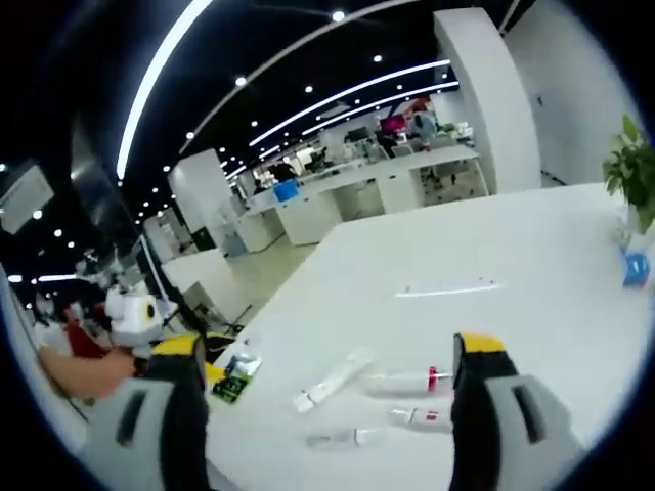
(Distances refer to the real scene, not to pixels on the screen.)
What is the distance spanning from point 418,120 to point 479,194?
2.000 m

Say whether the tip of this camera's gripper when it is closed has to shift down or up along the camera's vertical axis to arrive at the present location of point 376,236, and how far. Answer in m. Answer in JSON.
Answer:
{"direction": "up", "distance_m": 0.085}

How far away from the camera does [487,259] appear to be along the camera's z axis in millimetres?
472

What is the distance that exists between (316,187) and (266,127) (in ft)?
9.794

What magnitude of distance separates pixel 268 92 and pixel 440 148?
10.408 feet

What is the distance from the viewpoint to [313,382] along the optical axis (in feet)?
1.238

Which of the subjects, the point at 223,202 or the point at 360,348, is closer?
the point at 360,348

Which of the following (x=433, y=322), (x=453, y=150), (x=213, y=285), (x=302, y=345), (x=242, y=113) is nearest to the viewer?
(x=433, y=322)

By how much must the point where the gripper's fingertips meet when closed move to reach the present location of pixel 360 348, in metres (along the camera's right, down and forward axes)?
(0.057, 0.169, 0.291)

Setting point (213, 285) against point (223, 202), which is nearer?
point (213, 285)

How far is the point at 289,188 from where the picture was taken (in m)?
3.050

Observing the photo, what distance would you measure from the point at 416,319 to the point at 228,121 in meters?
4.702

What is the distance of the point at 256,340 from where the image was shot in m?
0.565

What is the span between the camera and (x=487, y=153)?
1865mm

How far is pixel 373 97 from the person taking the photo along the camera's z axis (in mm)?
4811

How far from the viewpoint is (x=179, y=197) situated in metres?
3.891

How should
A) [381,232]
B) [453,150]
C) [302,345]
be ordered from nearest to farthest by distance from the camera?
[302,345]
[381,232]
[453,150]

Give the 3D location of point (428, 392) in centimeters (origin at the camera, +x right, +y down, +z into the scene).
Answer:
(16.5, 24.8, 26.6)

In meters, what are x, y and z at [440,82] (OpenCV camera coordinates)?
(3.044, -4.408, 4.006)

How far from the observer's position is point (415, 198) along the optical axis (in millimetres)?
2189

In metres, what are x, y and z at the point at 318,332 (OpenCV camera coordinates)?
(-0.026, 0.226, 0.511)

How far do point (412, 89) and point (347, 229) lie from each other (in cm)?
576.6

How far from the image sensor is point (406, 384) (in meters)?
0.291

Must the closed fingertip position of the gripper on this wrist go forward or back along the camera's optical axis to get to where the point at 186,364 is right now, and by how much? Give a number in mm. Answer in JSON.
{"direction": "back", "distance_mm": 61}

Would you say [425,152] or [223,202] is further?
[223,202]

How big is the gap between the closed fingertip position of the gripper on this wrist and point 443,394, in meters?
0.286

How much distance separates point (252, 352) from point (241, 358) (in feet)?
0.129
